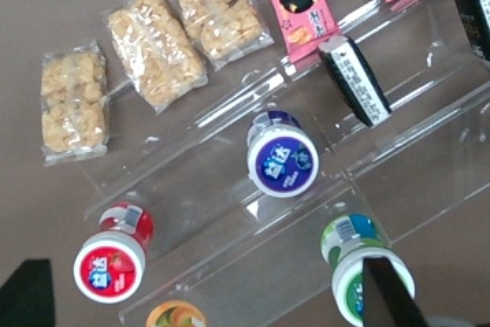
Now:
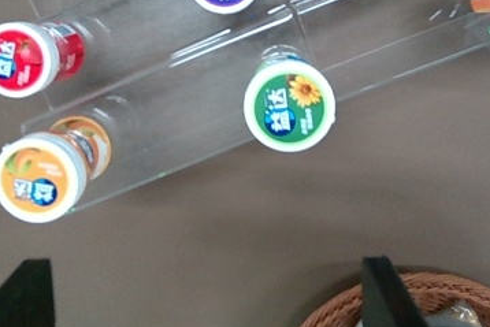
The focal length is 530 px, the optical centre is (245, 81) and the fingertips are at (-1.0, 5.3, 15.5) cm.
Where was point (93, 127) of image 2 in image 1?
[188, 311]
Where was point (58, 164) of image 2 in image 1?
out of view
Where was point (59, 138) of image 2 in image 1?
out of view
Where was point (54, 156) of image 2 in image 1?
out of view
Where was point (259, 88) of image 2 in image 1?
[348, 285]
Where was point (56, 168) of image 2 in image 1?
out of view
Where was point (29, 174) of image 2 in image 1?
out of view
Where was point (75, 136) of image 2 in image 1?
out of view
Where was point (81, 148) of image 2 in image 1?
out of view
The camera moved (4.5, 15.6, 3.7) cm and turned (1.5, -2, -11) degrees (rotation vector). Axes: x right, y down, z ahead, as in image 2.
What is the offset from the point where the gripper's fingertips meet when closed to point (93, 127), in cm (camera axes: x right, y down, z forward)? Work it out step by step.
Match in image 1: (188, 311)
Lens distortion: small
Without the rotation = (188, 311) rotated by (-1.5, 2, 11) degrees = (162, 313)
Disparity in y = 313 - 127 = 186 px
Pixels from centre = 313 - 81 = 232 px
Depth = (focal length * move down - pixels from centre * move ahead) / disparity = (530 * 15.6 - 232 * 3.7) / 186 = (8268 - 858.4) / 186 = 7409.6 / 186 = 39.8 cm
Right of the camera = (x - centre x) * depth / focal length = (93 - 245) * 39.8 / 530 = -11.4 cm
Down from the camera = (y - centre y) * depth / focal length = (127 - 81) * 39.8 / 530 = 3.5 cm
Offset = (right, down, depth) - fingertips = (-11.4, 3.5, 39.8) - (-1.0, 5.3, 15.5) = (-10.4, -1.8, 24.3) cm
If I closed now, would that point be between the fingertips? no
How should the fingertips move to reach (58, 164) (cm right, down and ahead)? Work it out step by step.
Match in image 1: out of view, so can't triangulate
Depth by eye ~ 32.7 cm
Right of the camera = (x - centre x) * depth / focal length = (58 - 245) * 32.7 / 530 = -11.5 cm
Down from the camera = (y - centre y) * depth / focal length = (164 - 81) * 32.7 / 530 = 5.1 cm
Offset = (right, down, depth) - fingertips = (-11.5, 5.1, 32.7) - (-1.0, 5.3, 15.5) = (-10.5, -0.2, 17.2) cm
If I closed now, would that point be between the fingertips? no
